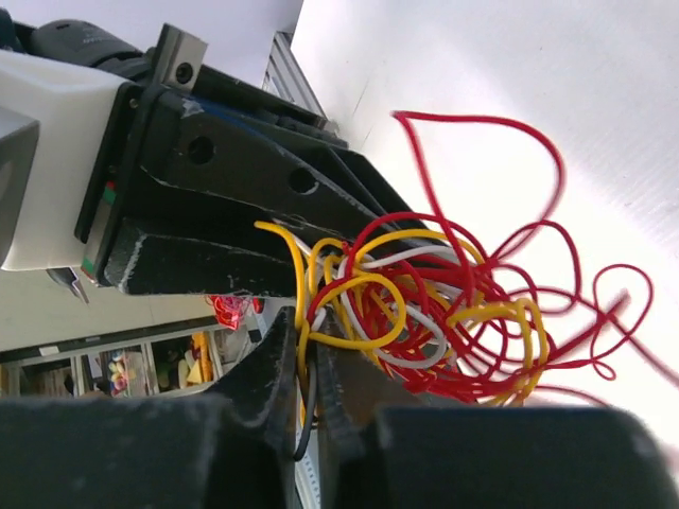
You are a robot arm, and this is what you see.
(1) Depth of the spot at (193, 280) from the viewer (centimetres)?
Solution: It's about 14.0 cm away.
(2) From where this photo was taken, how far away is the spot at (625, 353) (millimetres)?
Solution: Estimated at 305 mm.
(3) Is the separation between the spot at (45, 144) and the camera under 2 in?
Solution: No
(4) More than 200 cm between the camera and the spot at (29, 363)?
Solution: Yes
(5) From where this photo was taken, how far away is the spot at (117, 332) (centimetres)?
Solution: I'd say 275.3 cm.
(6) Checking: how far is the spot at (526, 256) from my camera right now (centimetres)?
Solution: Somewhere near 36.2 cm.
